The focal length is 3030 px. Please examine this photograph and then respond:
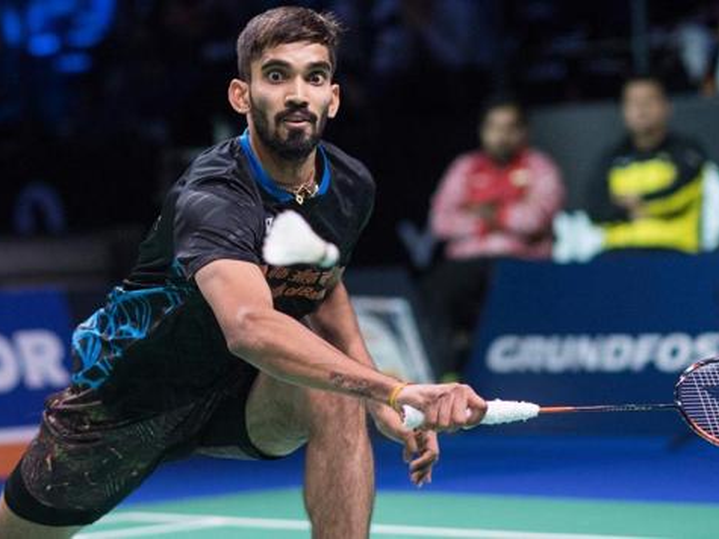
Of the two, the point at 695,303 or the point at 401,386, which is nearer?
the point at 401,386

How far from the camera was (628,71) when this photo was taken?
69.2 feet

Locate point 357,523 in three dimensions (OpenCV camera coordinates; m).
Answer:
(0.00, 0.65, 7.71)

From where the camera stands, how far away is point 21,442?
16.0 metres

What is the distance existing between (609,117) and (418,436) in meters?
12.2

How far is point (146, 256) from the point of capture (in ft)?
26.6

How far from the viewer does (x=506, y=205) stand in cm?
1766

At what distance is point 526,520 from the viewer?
39.9ft

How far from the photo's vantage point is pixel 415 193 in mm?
21558

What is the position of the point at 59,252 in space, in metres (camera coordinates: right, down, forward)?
(-1.95, -0.11, 19.71)

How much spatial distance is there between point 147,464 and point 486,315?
9.64m

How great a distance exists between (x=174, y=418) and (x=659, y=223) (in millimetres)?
8976

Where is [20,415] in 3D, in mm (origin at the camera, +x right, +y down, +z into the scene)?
(-1781, 767, 15924)

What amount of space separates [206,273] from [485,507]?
5831mm

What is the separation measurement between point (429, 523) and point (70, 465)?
161 inches

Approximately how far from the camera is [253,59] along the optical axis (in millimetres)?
7654

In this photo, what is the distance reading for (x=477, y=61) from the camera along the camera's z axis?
22190mm

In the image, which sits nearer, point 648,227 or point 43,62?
point 648,227

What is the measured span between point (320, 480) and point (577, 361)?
918 centimetres

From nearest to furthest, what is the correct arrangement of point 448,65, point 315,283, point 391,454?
point 315,283
point 391,454
point 448,65

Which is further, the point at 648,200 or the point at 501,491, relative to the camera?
the point at 648,200

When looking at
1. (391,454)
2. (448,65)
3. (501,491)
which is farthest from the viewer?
(448,65)

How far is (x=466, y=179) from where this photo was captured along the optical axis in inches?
701
